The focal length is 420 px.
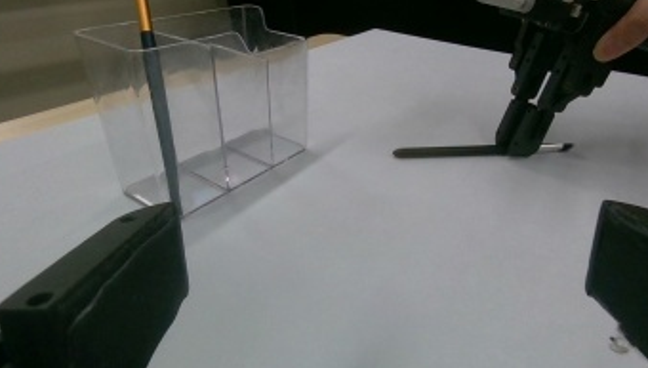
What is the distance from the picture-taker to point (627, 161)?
324 mm

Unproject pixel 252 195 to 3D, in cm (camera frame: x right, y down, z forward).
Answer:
(-4.7, 0.8, 27.6)

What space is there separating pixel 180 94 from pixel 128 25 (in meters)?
0.06

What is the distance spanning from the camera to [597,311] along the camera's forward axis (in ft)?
0.64

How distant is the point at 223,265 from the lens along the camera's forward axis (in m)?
0.22

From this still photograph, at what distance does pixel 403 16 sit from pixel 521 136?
1.11 meters

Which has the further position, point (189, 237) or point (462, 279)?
point (189, 237)

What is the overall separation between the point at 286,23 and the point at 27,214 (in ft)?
4.76

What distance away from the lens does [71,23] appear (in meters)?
1.39

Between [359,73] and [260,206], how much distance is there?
0.29 m

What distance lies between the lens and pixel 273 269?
21.7 cm

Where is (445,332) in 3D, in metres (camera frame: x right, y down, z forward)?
(0.055, 0.067, 0.184)

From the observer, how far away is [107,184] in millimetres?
286

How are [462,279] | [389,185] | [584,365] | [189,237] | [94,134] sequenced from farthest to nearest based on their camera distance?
1. [94,134]
2. [389,185]
3. [189,237]
4. [462,279]
5. [584,365]

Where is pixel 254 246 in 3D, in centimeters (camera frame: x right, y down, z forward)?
(-3.8, 3.5, 23.3)

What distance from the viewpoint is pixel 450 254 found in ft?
0.75

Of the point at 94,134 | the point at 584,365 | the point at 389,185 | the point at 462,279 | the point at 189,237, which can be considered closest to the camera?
the point at 584,365

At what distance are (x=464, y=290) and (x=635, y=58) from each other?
3.185 feet

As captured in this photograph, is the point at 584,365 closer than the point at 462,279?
Yes

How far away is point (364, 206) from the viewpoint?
26.6 centimetres

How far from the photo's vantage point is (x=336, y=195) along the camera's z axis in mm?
277

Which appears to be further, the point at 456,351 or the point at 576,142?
the point at 576,142

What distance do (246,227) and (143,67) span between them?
0.10m
